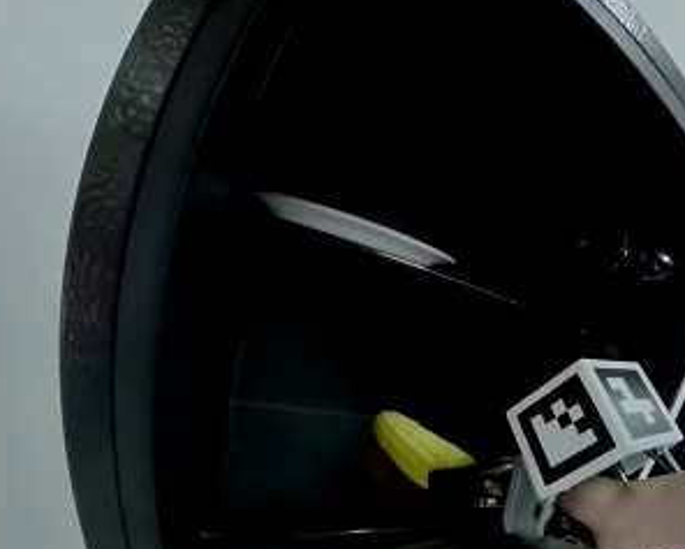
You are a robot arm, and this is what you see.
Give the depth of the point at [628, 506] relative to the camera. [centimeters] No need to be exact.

12 centimeters

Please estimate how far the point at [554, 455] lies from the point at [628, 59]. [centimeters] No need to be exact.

23 centimeters

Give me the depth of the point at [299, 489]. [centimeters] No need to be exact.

45 centimeters

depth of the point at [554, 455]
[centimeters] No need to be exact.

15 centimeters

